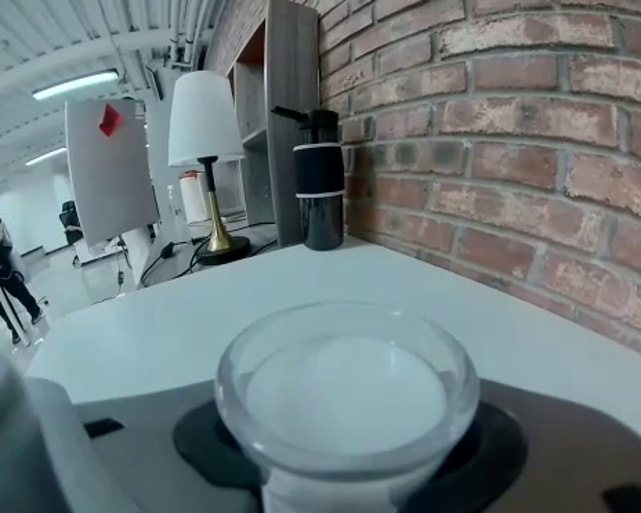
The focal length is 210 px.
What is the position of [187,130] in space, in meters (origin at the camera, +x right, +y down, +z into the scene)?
(-0.246, -0.228, 0.322)

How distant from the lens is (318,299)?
25.2cm

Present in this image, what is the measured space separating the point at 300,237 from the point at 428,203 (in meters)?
0.314

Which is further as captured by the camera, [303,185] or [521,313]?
[303,185]

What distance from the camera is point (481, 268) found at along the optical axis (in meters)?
0.244

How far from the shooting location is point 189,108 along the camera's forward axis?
1.030 feet

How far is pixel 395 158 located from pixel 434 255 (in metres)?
0.176

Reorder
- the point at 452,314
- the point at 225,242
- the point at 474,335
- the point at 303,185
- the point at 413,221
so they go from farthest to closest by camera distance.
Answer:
the point at 225,242 > the point at 303,185 > the point at 413,221 > the point at 452,314 > the point at 474,335

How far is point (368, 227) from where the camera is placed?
16.75 inches

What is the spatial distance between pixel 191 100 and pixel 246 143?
0.241 metres

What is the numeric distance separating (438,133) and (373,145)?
0.430 feet

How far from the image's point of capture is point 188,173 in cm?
81.4

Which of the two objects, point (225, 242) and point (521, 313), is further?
point (225, 242)

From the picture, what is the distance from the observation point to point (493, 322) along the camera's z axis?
0.176 meters

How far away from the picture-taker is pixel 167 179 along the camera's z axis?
125.9 cm

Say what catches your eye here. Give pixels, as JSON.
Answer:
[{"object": "cup", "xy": [347, 397]}]

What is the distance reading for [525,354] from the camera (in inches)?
5.10

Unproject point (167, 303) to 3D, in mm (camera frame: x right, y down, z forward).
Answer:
(-215, 63, 259)
